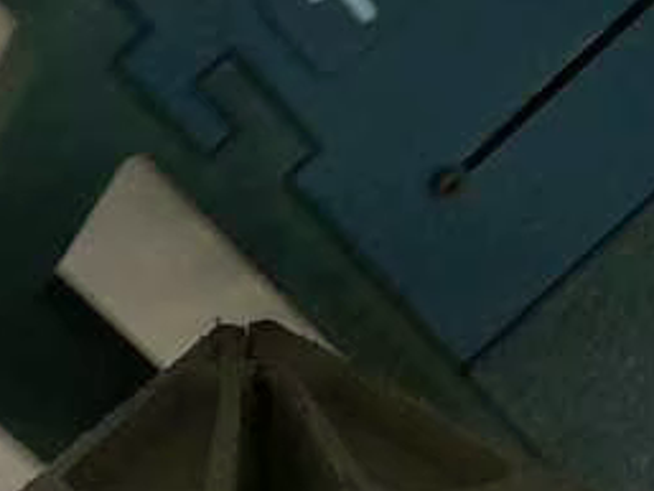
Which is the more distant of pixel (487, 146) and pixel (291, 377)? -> pixel (487, 146)
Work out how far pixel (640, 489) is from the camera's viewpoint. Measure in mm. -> approx. 169 millimeters
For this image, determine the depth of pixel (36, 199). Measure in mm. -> approx. 127 millimeters
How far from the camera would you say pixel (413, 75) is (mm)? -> approx. 136 millimeters
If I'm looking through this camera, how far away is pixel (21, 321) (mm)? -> approx. 132 millimeters
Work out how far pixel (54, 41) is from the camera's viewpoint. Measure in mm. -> approx. 121 millimeters
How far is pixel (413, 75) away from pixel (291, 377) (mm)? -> approx. 42 millimeters
